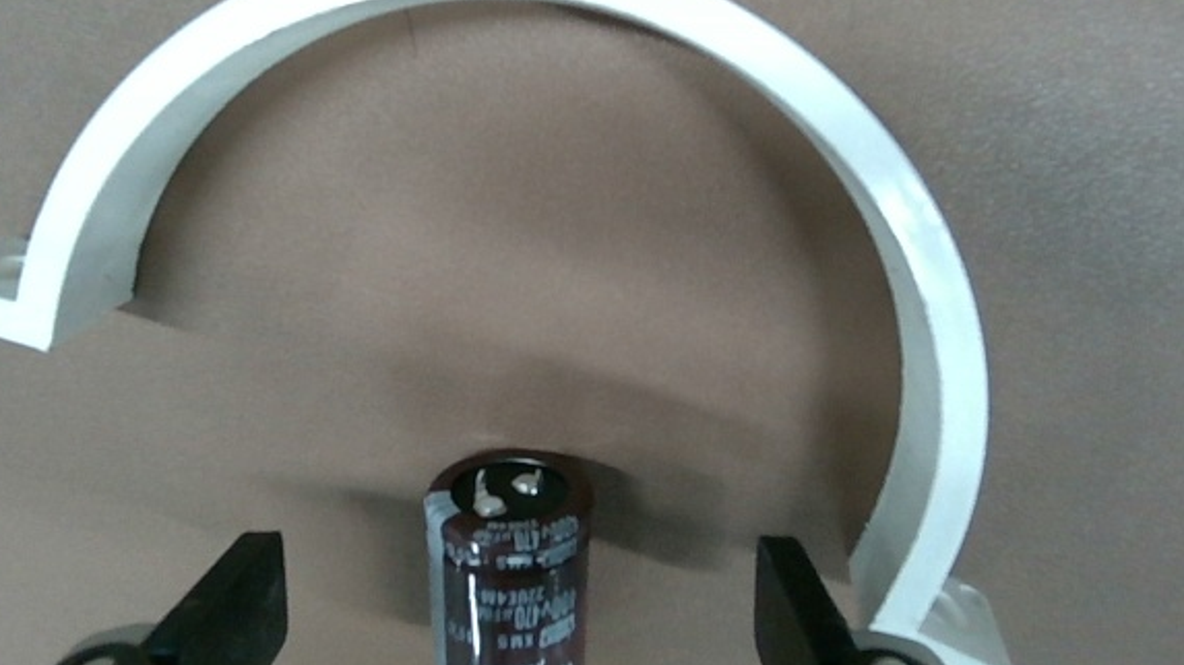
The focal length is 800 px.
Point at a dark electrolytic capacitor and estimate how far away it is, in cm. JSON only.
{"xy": [507, 511], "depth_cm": 14.0}
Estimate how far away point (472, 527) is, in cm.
13.6
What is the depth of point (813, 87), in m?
0.11
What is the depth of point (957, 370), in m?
0.12
